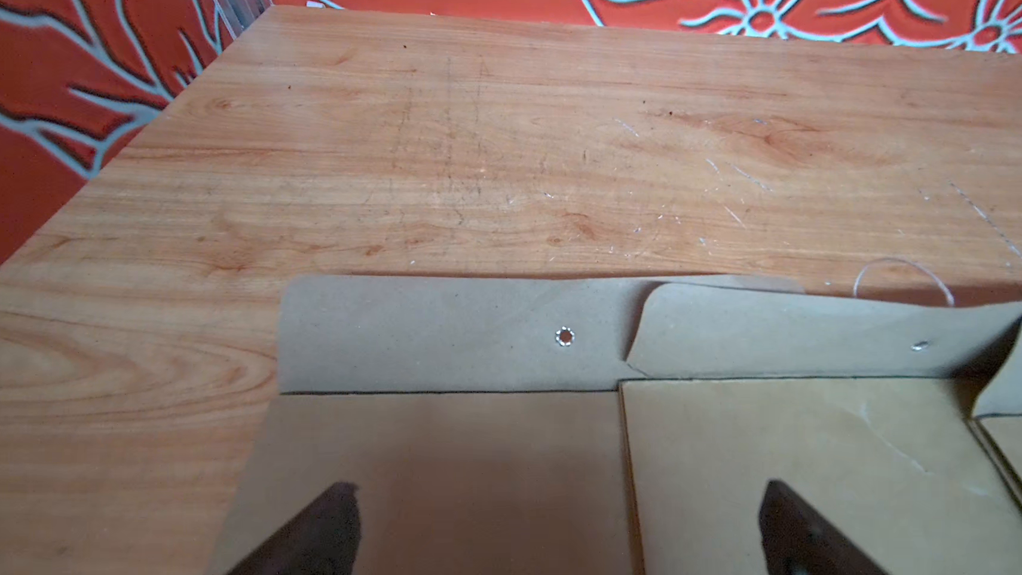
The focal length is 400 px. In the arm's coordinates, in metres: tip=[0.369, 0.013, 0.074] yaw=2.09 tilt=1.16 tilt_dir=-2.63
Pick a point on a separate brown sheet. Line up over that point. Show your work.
Separate brown sheet: pixel (495, 555)
Spot straight below the gripper: (551, 540)
Offset right in the image: about -0.019 m
Offset up in the image: about -0.004 m
Image right, in the arm's axes = (cos(yaw), sin(yaw)) = (cos(2.09), sin(2.09)) = (-0.496, 0.868)
Image up, in the arm's axes = (-sin(yaw), cos(yaw)) = (-0.868, -0.496)
Move = offset right * image right + offset up * image up = -0.019 * (-0.496, 0.868) + (-0.004) * (-0.868, -0.496) = (0.013, -0.015) m
Target = tip + move = (0.369, 0.013) + (0.013, -0.015) = (0.382, -0.002) m
Length of the move = sqrt(0.013^2 + (-0.015)^2) = 0.01985 m
Lined up before moving (within 0.02 m)? 0.01985 < 0.02, so yes
